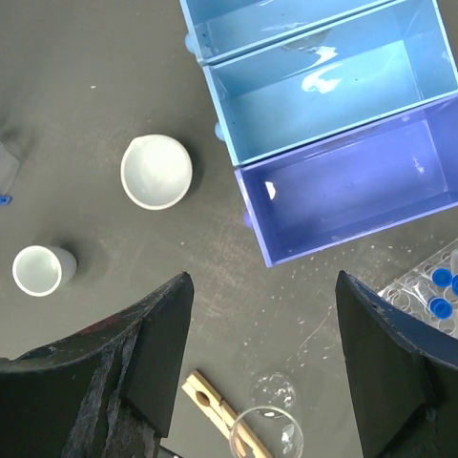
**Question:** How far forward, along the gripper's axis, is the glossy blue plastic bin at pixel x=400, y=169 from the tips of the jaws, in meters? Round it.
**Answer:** 0.17

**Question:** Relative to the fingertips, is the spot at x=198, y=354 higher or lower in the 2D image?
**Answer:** lower

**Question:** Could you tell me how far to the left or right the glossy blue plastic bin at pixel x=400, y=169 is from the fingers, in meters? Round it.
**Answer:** 0.12 to the right

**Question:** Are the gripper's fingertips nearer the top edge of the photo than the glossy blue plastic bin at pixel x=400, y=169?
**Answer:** no

